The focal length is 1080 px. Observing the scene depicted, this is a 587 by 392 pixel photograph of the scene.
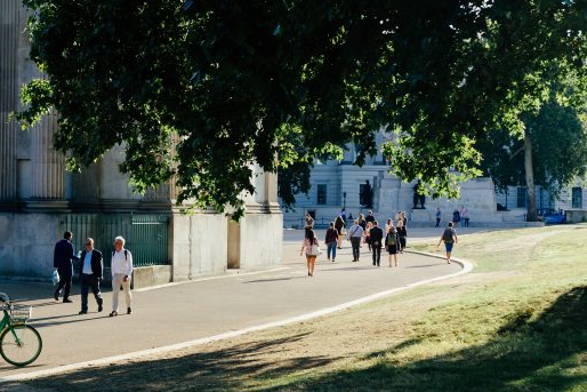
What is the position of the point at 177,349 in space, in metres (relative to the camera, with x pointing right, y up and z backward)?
(-1.91, -2.53, -17.86)

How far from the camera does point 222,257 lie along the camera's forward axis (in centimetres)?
3464

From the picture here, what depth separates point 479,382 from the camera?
12258 millimetres

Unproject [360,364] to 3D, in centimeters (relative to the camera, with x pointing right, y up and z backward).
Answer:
(87, -219, -1423)

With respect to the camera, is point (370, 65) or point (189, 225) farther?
point (189, 225)

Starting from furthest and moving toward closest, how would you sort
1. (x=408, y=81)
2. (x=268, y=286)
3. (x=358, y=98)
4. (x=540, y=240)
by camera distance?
(x=540, y=240), (x=268, y=286), (x=358, y=98), (x=408, y=81)

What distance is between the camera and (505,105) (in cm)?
1949

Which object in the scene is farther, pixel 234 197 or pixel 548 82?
pixel 548 82

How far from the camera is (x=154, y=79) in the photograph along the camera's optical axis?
16.7m

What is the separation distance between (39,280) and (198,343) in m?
12.8

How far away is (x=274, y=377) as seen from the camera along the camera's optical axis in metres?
13.7

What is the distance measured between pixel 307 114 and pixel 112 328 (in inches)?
316

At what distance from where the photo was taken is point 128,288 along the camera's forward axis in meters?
23.0

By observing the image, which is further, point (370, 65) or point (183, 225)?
point (183, 225)

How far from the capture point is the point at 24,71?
32534 millimetres

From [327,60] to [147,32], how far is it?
380 centimetres

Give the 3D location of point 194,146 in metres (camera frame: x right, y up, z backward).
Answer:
(-1.38, 0.69, -15.08)

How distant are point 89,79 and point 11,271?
14.8 meters

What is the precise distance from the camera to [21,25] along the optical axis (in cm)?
3248

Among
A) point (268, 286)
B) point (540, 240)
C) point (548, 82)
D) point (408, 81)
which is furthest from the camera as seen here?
point (540, 240)

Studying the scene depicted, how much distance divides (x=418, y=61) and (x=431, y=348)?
4363 mm

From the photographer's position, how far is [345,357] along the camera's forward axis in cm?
1506

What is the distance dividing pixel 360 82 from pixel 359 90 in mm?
1688
